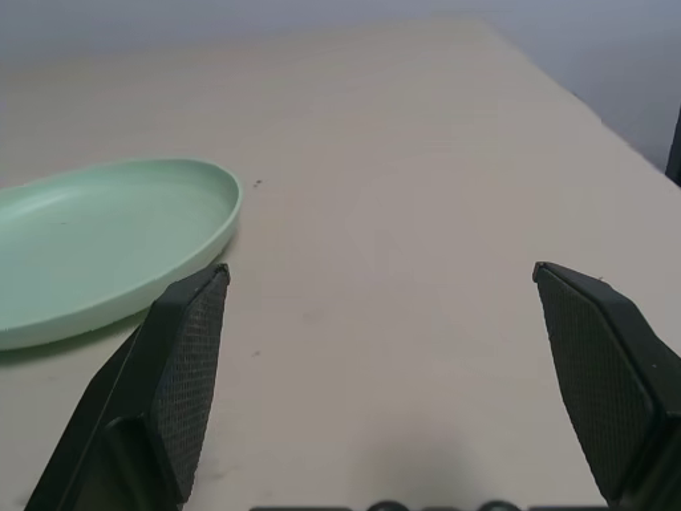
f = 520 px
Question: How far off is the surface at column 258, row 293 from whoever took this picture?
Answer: About 10.5in

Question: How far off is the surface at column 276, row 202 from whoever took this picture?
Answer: About 13.6in

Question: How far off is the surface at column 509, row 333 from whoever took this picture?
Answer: About 8.8in

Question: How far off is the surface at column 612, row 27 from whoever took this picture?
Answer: About 33.3in

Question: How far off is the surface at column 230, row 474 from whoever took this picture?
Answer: About 7.2in

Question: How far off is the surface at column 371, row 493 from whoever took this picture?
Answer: About 6.7in

